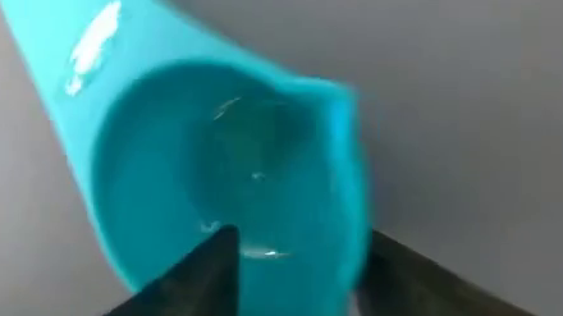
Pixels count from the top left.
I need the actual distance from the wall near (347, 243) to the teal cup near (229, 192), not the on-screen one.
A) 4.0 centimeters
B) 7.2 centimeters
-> A
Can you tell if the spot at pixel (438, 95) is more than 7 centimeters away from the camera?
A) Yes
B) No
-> A
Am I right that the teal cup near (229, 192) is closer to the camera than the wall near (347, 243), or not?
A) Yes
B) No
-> B
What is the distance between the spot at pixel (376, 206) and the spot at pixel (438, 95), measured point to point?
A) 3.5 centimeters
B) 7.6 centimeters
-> A
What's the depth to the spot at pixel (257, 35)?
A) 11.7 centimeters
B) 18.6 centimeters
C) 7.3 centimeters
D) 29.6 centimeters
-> A
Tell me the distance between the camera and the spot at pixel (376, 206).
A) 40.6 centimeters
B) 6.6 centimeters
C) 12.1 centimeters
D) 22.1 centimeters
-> C
